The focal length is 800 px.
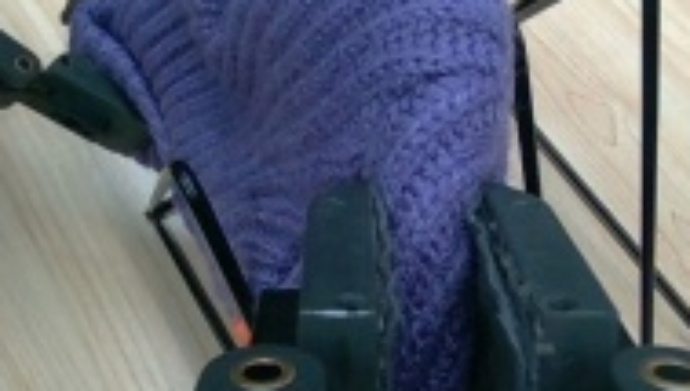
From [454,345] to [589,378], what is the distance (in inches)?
0.88

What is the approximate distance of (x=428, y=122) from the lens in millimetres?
107

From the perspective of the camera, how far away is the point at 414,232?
3.86 inches

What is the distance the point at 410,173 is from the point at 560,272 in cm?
2.8

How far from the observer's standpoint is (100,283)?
1.004 feet

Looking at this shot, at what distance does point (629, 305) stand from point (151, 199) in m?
0.192

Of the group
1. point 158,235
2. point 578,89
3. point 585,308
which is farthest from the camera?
point 578,89

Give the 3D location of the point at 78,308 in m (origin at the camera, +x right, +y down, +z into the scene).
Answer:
(-0.101, 0.043, 0.301)

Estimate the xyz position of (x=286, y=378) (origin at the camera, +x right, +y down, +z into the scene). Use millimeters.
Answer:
(-5, 16, 69)

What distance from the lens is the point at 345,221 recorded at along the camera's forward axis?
3.68 inches

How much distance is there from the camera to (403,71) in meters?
0.113

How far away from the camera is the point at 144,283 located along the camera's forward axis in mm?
306

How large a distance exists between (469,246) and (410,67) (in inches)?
1.13

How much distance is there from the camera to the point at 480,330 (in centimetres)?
9.3

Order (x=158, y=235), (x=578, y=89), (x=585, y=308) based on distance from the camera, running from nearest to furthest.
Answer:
(x=585, y=308) < (x=158, y=235) < (x=578, y=89)

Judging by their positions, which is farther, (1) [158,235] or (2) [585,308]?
(1) [158,235]

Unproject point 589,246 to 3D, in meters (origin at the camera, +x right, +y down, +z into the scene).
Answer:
(0.098, 0.020, 0.315)

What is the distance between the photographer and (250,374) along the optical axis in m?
0.071

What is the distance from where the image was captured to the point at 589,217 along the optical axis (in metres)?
0.321

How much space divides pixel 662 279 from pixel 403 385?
245 mm

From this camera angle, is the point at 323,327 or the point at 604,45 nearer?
the point at 323,327

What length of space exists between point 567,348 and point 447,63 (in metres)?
0.050
